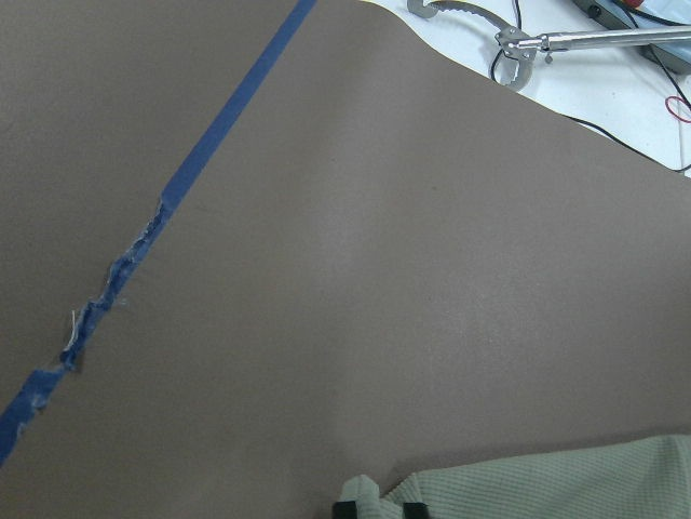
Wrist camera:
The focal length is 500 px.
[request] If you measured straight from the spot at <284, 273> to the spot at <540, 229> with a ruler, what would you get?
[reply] 159mm
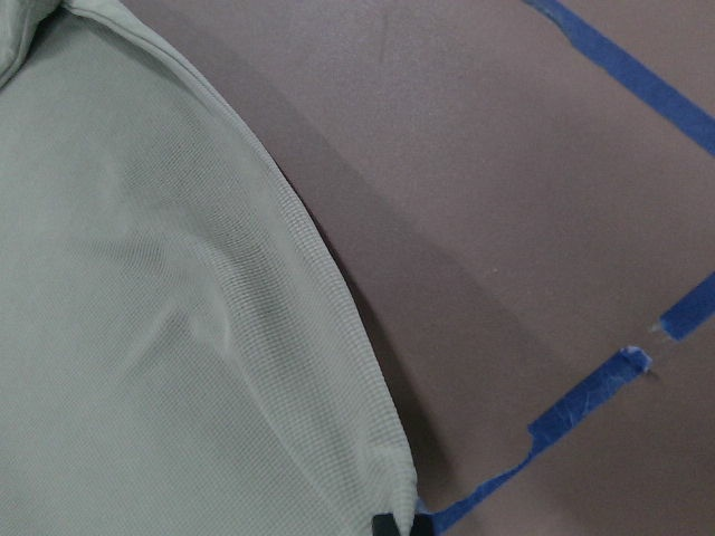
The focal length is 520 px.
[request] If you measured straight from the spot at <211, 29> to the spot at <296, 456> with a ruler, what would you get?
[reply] 220mm
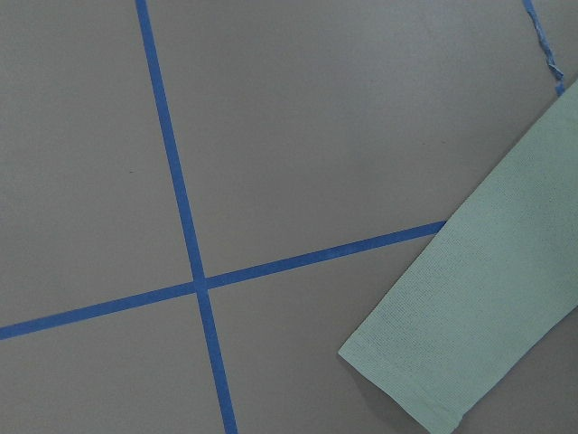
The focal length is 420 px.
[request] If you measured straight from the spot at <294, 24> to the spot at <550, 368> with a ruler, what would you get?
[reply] 407mm
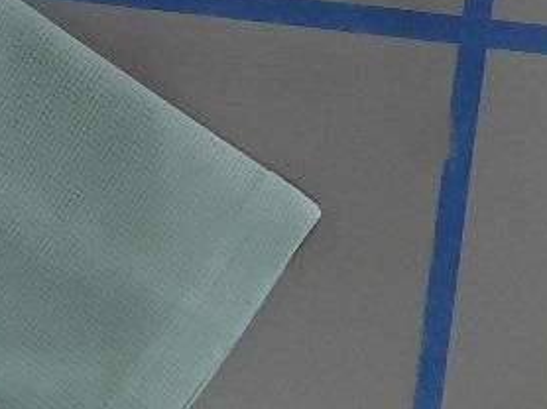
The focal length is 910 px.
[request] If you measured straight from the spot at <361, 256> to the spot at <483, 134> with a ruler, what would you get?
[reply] 61mm
